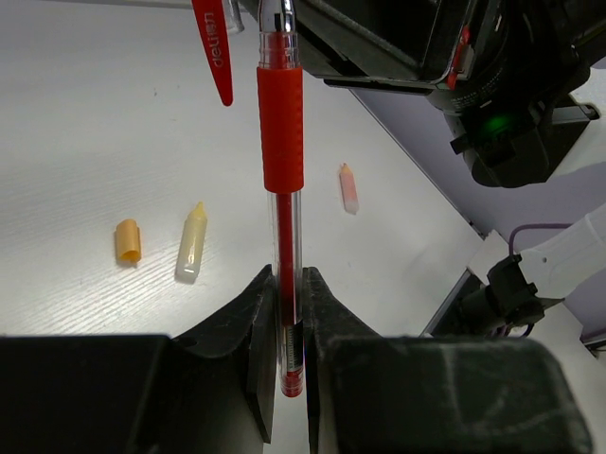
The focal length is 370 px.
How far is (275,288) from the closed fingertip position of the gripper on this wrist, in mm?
33

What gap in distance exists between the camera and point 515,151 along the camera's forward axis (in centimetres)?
22.4

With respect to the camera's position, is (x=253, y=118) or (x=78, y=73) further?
(x=253, y=118)

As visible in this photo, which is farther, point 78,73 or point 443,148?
point 443,148

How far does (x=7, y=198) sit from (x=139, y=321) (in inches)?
6.84

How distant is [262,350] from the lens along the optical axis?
0.298 ft

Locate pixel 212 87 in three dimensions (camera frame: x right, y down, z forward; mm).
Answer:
(-151, -234, 596)

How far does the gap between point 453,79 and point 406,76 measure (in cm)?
1.9

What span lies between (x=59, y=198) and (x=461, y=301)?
577mm

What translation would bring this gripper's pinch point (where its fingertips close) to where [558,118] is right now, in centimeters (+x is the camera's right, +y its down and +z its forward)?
(16.2, -8.6, 7.7)

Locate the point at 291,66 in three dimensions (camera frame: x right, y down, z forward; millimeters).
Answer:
(-3, -36, 80)

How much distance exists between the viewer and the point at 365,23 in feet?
0.35

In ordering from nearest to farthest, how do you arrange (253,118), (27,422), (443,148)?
(27,422)
(253,118)
(443,148)

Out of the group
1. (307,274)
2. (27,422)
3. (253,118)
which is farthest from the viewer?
(253,118)

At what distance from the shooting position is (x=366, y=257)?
56.6 centimetres

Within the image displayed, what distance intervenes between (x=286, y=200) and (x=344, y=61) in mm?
58

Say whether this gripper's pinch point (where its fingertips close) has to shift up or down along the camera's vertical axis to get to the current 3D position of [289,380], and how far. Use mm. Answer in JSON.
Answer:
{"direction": "down", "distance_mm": 38}

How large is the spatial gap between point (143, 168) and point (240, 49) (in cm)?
37.2

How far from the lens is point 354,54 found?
112 mm

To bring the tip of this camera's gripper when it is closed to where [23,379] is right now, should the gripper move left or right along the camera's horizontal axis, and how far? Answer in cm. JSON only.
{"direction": "left", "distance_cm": 1.9}

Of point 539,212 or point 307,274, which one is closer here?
point 307,274

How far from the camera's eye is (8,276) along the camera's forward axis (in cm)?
31.9

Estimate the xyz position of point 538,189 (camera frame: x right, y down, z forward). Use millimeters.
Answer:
(464, -85, 733)

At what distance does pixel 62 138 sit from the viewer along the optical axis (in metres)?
0.41

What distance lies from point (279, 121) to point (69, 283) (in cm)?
34.1

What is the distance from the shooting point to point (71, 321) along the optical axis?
0.33 m

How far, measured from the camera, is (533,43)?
7.56 inches
